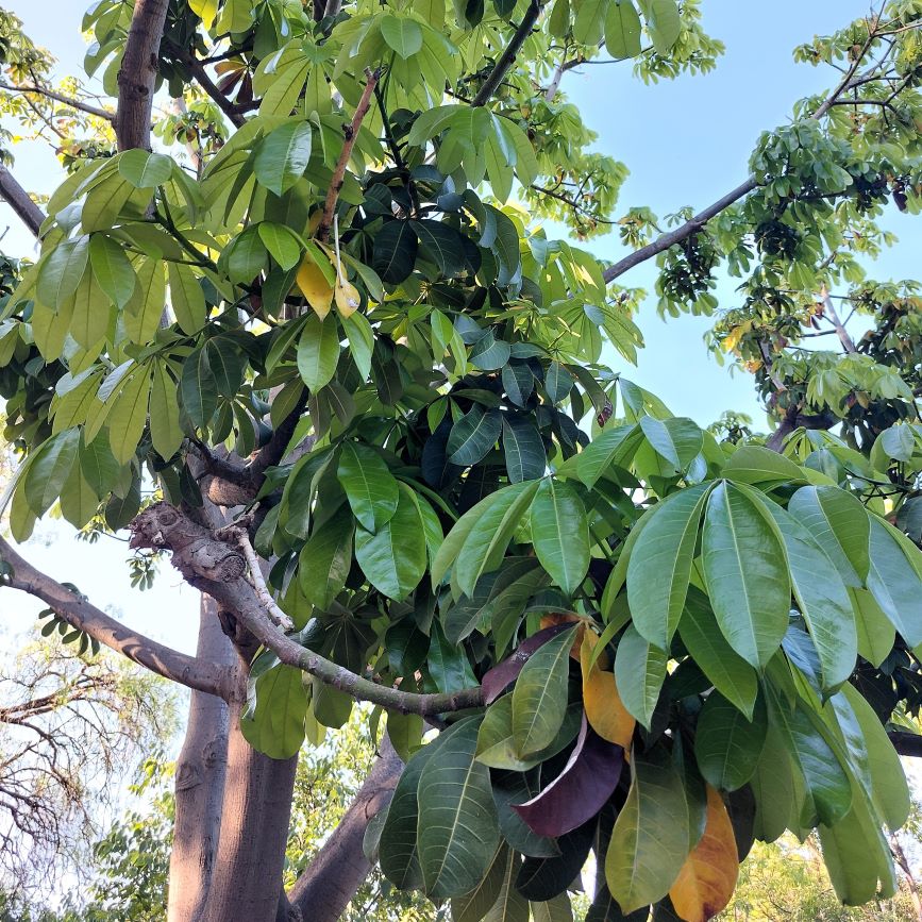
Give me the width of the large palmate leaf at [744, 575], please. Report lengths in centimetres. Round it.

8

is the thin twig at [347, 153] over 4 centimeters wide
Write 1 for yes and 0 for no.

0

Next: overall length of the green leaf at [820, 598]. Report lengths in centimetres. Round it.

18

The large palmate leaf at [744, 575] — how long is it (centimetres)? Round it.

17

